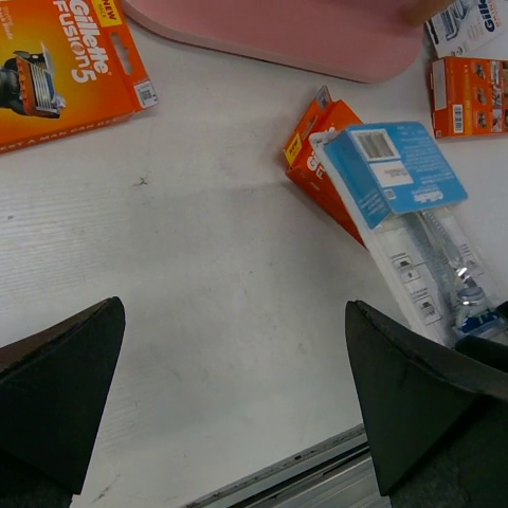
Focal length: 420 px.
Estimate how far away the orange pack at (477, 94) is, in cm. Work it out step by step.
Physical size ~ 9.7 cm
Endpoints: (477, 58), (479, 135)
Size in the image = sqrt((479 - 477)**2 + (135 - 58)**2) = 77 px
Depth = focal length * physical size / size in the image = 420 * 9.7 / 77 = 52.9 cm
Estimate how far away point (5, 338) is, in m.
0.310
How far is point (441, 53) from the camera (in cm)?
53.8
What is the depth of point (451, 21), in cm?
54.4
